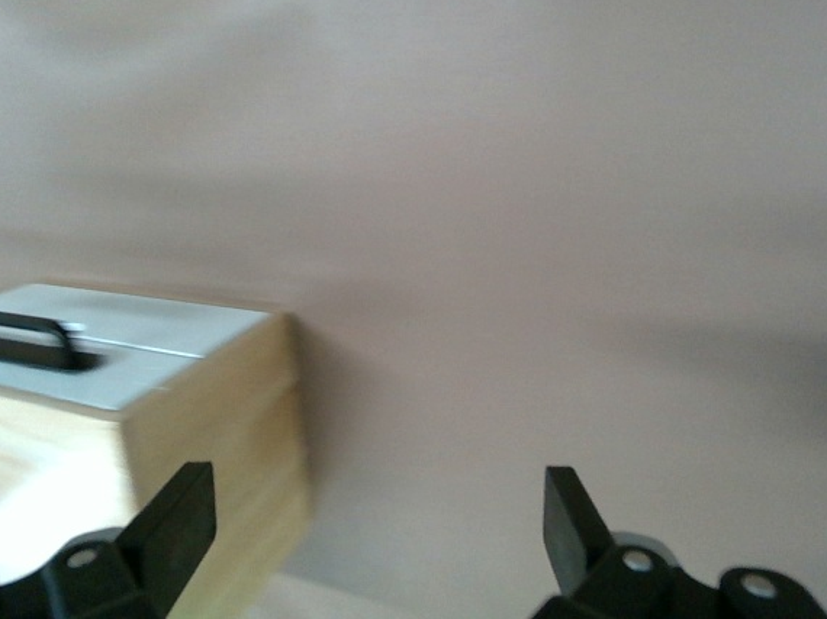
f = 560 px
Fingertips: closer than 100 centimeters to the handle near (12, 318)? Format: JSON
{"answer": true}
